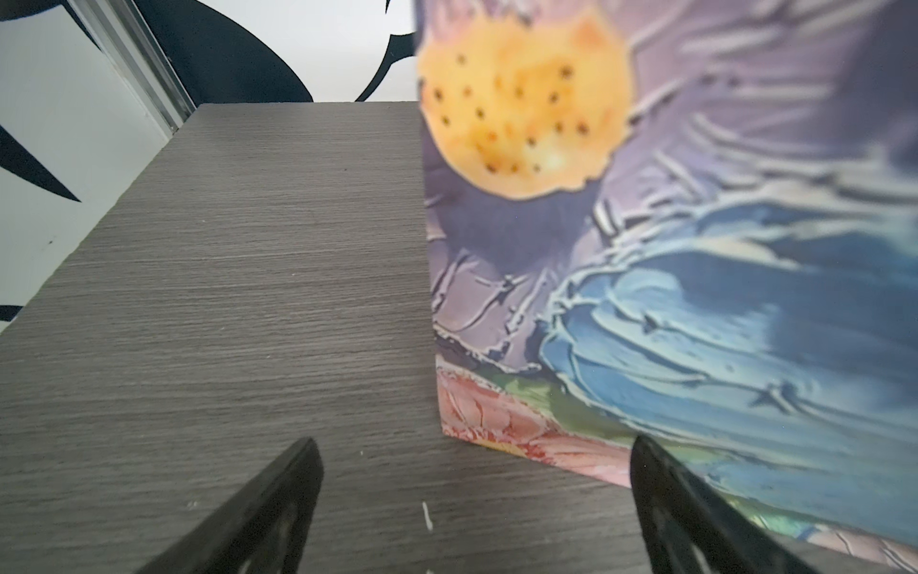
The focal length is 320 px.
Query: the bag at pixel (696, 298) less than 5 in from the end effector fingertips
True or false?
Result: true
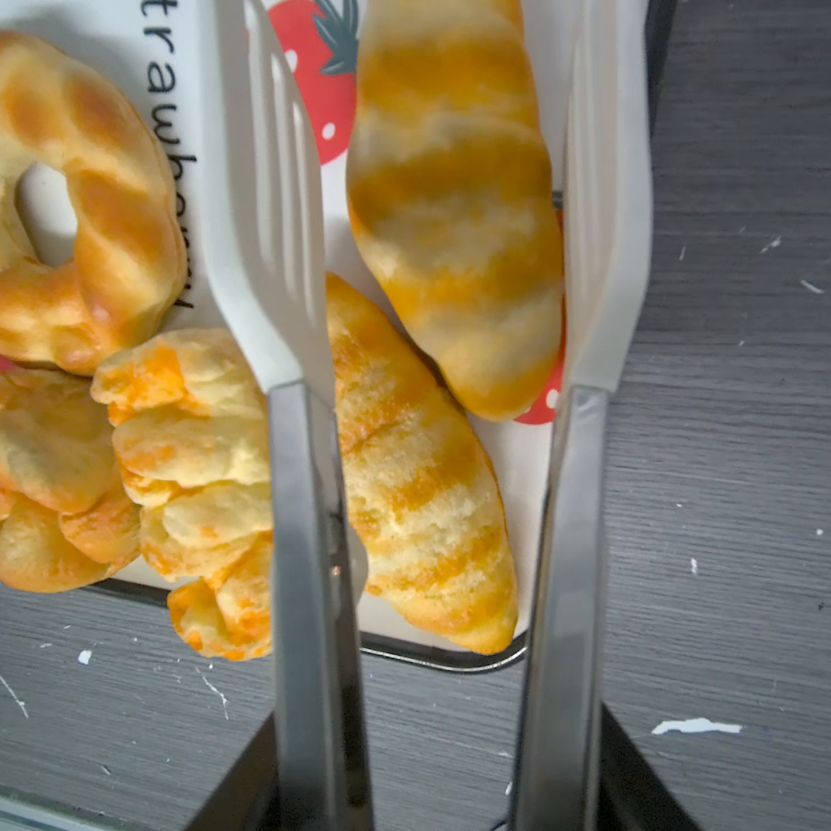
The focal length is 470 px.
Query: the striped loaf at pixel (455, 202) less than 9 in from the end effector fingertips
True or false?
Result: true
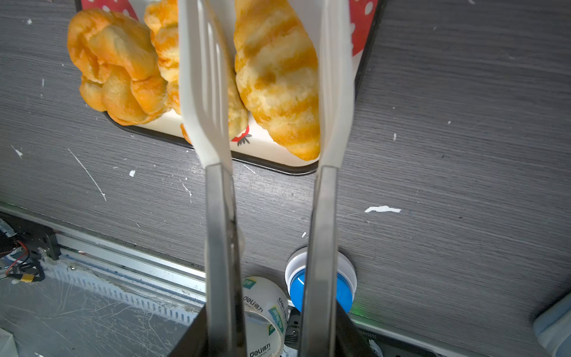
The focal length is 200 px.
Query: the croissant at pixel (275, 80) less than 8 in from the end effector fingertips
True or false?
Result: true
